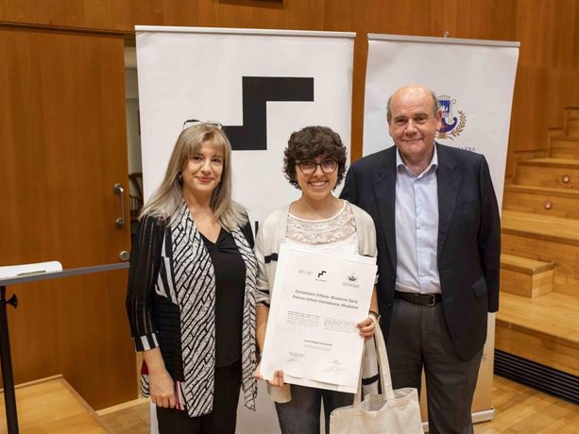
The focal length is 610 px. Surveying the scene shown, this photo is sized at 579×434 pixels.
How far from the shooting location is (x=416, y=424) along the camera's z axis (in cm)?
169

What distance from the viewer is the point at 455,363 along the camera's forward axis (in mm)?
1988

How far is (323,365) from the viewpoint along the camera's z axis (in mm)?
1632

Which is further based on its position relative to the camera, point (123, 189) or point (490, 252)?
point (123, 189)

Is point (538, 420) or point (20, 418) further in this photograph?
point (538, 420)

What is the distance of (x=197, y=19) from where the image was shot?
9.93 feet

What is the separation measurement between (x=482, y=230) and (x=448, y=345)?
0.39 metres

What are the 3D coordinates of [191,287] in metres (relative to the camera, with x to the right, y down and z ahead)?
(-0.26, 0.18, 1.59)

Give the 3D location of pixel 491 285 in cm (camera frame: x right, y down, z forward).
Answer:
(70, 24, 210)

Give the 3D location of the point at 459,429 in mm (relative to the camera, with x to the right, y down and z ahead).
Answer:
(581, 728, 2071)

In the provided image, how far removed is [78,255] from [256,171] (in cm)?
108

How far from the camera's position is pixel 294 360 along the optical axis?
1632 mm

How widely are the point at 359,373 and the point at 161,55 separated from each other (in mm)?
1360

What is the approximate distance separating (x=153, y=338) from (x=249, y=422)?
114cm

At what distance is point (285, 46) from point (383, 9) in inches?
59.4

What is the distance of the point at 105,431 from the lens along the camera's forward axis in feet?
7.86

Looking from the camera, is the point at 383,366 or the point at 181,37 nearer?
the point at 383,366

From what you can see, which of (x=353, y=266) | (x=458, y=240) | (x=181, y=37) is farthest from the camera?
(x=181, y=37)

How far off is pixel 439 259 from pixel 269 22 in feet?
6.16

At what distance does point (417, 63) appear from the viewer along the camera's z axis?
8.54ft

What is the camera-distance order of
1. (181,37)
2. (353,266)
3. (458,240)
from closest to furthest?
(353,266), (458,240), (181,37)

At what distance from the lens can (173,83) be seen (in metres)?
2.28

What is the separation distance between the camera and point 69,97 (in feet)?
9.23
